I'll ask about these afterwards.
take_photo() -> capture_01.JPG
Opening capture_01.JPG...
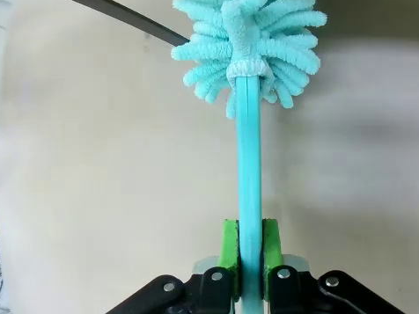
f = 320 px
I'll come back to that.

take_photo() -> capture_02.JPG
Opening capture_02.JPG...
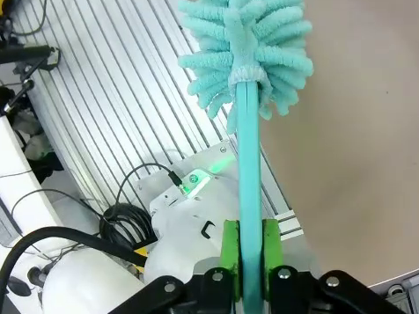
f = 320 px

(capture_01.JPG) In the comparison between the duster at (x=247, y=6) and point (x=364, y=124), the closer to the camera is the duster at (x=247, y=6).
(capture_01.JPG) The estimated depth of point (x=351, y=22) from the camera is 17.7 cm.
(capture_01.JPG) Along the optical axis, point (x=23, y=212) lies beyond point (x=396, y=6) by 26.2 cm.
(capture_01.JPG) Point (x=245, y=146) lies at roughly 12.2 cm from the camera.
